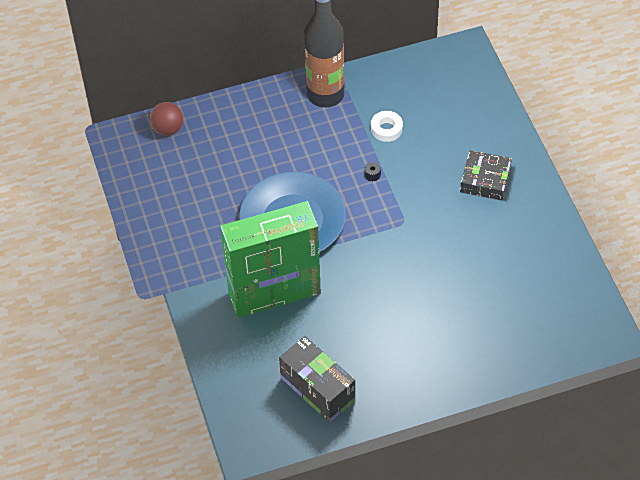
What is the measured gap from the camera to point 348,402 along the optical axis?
2.924 meters

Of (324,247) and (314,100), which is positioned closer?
(324,247)

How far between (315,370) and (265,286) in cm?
19.7

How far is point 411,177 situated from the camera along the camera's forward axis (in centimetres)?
321.9

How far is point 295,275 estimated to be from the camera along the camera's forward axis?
9.825 ft

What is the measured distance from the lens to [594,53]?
4.385 metres

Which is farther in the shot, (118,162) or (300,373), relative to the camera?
(118,162)

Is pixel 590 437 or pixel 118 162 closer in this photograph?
pixel 590 437

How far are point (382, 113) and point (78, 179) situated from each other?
1.169 meters

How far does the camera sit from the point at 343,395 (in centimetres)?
288.5

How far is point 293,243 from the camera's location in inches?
114.53

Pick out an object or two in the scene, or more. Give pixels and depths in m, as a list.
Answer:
- gear [372,171]: 3.201 m

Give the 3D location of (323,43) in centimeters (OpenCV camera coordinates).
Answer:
(0.7, -37.6, 316.4)

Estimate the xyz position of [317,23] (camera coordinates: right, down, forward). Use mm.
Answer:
(-5, -412, 3145)

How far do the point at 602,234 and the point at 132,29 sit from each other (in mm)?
1302

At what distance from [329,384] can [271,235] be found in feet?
0.913

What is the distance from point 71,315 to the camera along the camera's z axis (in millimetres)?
3961

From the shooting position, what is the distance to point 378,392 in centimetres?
295.3
